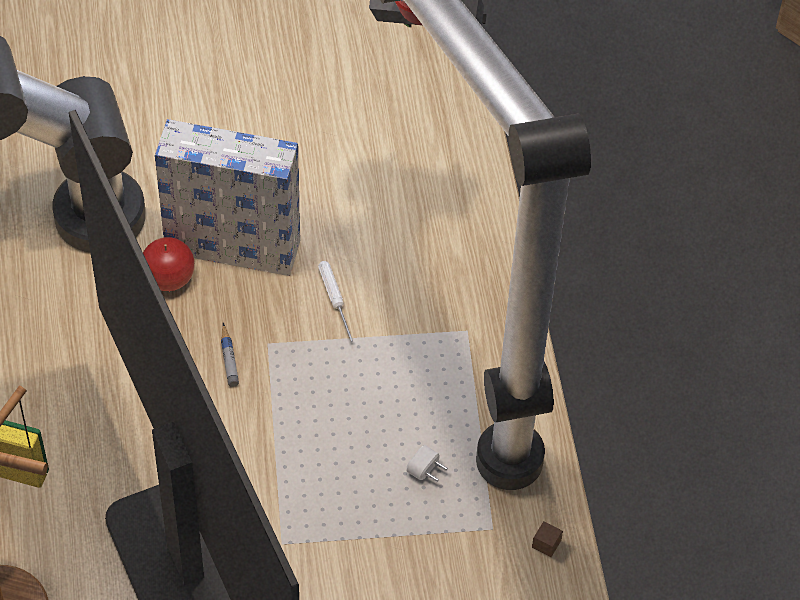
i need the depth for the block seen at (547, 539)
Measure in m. 2.67
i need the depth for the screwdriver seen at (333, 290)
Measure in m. 2.87
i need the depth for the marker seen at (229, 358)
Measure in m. 2.81
